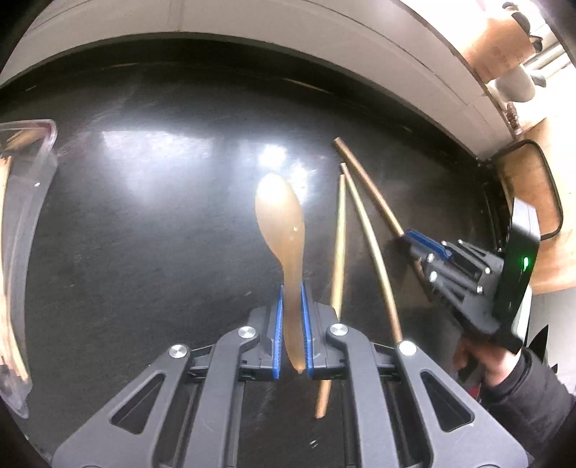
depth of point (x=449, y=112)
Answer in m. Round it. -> 0.26 m.
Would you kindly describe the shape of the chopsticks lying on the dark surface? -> Long, thin and straight
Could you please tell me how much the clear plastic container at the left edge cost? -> I can't tell its price from the photo
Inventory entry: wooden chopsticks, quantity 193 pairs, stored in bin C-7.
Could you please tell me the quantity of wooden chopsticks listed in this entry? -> The entry lists 193 pairs of wooden chopsticks.
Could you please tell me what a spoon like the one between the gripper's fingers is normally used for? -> Stirring, scooping or serving food
